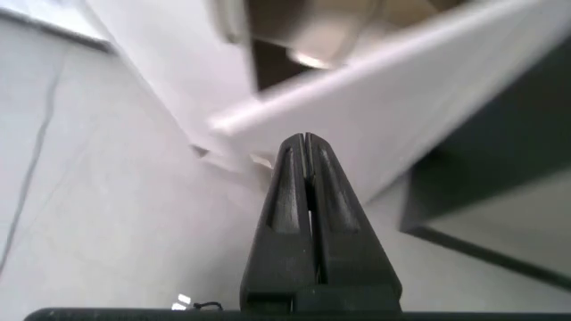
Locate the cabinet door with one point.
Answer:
(401, 107)

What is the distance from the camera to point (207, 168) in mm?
955

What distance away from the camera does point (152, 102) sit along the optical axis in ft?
3.47
